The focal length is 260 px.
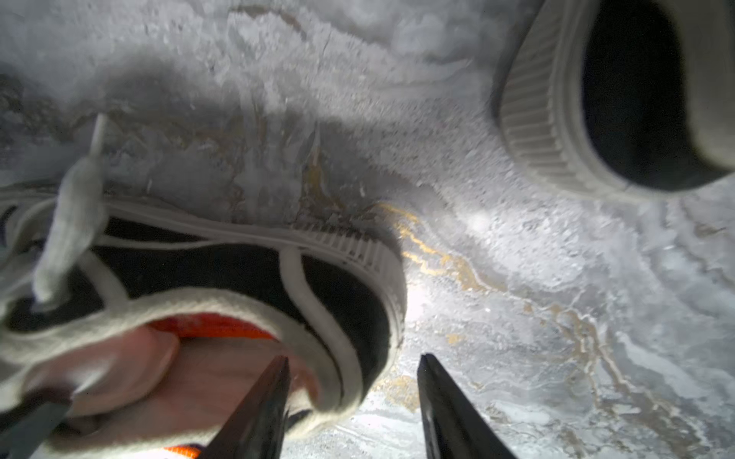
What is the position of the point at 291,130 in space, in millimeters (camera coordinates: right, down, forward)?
(-35, -47, 137)

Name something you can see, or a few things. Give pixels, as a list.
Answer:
- heel collar [337, 358]

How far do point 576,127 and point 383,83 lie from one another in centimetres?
8.2

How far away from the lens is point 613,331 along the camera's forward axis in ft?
0.509

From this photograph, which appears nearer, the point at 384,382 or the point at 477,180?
the point at 477,180

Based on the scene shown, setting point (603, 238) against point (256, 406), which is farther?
point (603, 238)

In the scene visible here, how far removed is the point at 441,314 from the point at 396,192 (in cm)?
7.8

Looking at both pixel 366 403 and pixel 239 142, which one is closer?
pixel 239 142

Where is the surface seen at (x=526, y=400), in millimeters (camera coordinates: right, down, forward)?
(116, 112, 175)

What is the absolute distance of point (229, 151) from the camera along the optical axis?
0.469 ft

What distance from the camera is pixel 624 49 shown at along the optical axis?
7.1cm

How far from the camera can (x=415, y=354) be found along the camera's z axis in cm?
17.1

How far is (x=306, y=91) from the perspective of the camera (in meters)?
0.131

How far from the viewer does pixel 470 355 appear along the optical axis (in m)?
0.168

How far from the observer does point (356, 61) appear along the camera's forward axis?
0.126 meters

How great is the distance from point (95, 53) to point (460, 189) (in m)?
0.204

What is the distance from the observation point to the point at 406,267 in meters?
0.154

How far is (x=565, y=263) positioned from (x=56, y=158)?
30.4 centimetres
